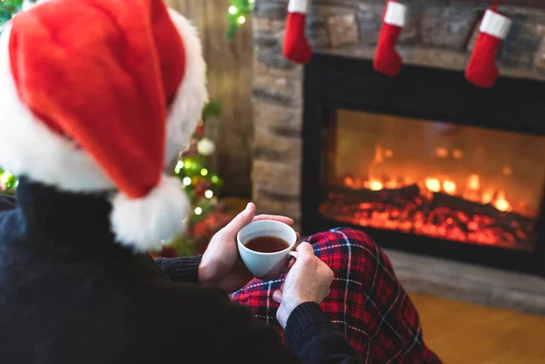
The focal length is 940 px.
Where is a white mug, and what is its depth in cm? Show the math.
Location: (266, 259)
Opposite edges: (262, 278), (270, 220)
Size in the image = sqrt((270 - 262)^2 + (278 - 220)^2) = 59 px
Physical size: about 8.4 cm
Distance from the camera = focal length * physical size / size in the image = 940 * 8.4 / 59 = 133.8 cm
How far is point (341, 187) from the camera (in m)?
2.438
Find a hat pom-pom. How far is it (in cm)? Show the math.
Location: (151, 216)
Opposite edges: (114, 233), (187, 197)
Size in the image = sqrt((187 - 114)^2 + (233 - 197)^2) = 81 px
Physical size: about 9.2 cm
Distance from the camera = focal length * physical size / size in the image = 940 * 9.2 / 81 = 106.8 cm
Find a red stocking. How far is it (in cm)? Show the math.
Location: (487, 49)
Opposite edges: (478, 85), (497, 13)
Size in the image = sqrt((497 - 478)^2 + (85 - 13)^2) = 74 px
Physical size: about 15.5 cm
Distance from the camera = focal length * physical size / size in the image = 940 * 15.5 / 74 = 196.9 cm
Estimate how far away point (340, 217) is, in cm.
244.5
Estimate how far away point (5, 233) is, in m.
1.152
